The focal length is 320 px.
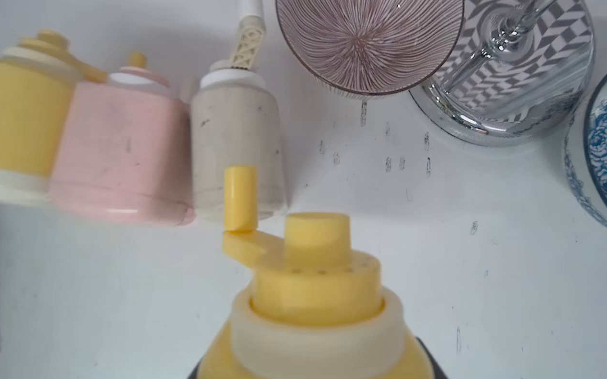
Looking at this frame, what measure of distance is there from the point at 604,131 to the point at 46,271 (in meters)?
0.431

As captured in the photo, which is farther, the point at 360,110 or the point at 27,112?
the point at 360,110

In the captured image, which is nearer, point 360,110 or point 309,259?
point 309,259

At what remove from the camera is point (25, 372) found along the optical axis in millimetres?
217

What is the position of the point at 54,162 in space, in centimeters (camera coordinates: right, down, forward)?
(-13.3, -1.3, 16.3)

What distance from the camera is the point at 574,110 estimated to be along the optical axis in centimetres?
25.5

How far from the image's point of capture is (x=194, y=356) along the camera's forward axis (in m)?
0.229

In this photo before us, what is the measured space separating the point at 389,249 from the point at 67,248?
0.235m

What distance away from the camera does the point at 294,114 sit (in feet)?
0.818

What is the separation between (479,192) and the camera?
25.7 cm

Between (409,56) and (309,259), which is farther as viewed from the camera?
(409,56)

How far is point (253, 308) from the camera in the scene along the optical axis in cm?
6.9

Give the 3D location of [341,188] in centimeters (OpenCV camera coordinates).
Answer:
(2.8, -0.1, 24.7)

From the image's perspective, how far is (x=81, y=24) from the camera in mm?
244

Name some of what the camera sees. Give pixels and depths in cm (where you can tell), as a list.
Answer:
- chrome stand (508, 73): 25.5 cm
- yellow crank sharpener (313, 373)

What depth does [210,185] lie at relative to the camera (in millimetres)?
157

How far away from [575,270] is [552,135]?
0.097 m

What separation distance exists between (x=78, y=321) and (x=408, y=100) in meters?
0.288
